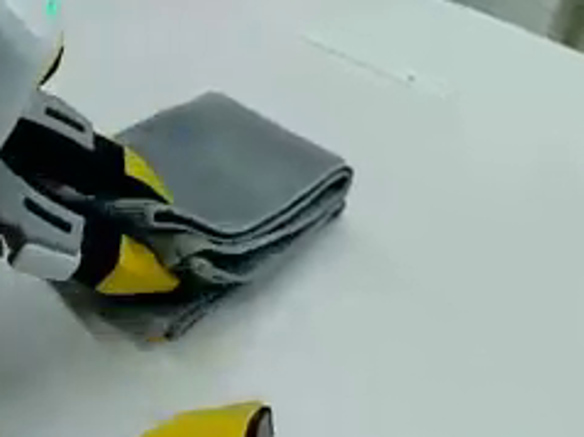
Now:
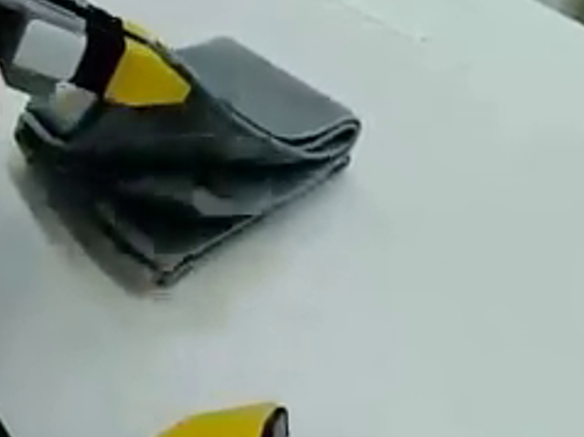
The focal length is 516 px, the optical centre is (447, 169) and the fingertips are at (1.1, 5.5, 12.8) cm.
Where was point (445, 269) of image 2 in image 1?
[446, 304]
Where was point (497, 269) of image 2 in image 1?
[497, 300]
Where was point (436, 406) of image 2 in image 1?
[438, 433]
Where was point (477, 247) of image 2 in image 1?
[476, 280]
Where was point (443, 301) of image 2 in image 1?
[444, 334]
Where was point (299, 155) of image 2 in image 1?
[292, 210]
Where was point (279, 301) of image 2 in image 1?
[283, 345]
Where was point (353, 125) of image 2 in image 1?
[345, 173]
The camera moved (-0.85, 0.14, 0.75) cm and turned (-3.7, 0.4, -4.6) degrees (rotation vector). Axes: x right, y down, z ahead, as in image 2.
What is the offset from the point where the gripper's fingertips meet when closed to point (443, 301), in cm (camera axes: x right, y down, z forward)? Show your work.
Same point in image 1: (444, 334)
Lens distortion: small
Without the rotation = (444, 334) rotated by (3.7, -0.4, 4.6) degrees = (429, 297)
Disparity in x = 429 - 443 = -14 px
Pixels from centre = 429 - 447 = -18 px
Depth = (focal length * move right - pixels from centre * move ahead) / disparity = (516 * (-0.85) - (-18) * 0.75) / (-14) = (-438.6 - (-13.5)) / (-14) = -425.1 / (-14) = 30.4 cm
Right of the camera: about -0.2 cm
Down from the camera: about 8.0 cm
From the fingertips = (right, down, depth) - fingertips = (-0.2, 8.0, 30.4) - (1.1, 5.5, 12.8) = (-1.3, 2.5, 17.6) cm
Between the fingers? no
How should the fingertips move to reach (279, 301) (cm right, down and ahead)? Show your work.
Same point in image 1: (283, 345)
Lens distortion: too large to triangulate
Depth by eye: about 26.5 cm
Right of the camera: about -9.2 cm
Down from the camera: about 7.2 cm
From the fingertips = (right, down, depth) - fingertips = (-9.2, 7.2, 26.5) - (1.1, 5.5, 12.8) = (-10.3, 1.7, 13.7) cm
Between the fingers? no
